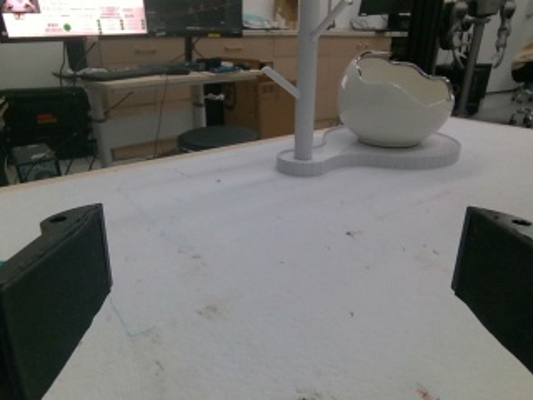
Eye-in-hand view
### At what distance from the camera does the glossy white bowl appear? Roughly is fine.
About 394 mm

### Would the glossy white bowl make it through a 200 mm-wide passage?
Yep

